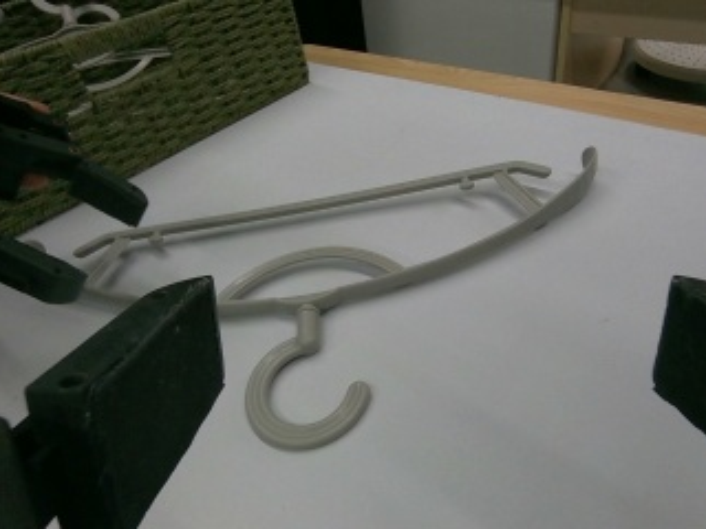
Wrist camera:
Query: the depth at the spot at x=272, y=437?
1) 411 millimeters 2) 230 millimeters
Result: 2) 230 millimeters
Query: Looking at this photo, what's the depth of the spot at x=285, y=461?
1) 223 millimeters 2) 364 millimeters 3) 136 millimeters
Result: 1) 223 millimeters
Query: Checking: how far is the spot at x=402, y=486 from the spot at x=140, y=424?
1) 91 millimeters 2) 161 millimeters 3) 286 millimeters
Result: 2) 161 millimeters
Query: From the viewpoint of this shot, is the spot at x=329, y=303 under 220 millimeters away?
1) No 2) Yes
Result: 1) No
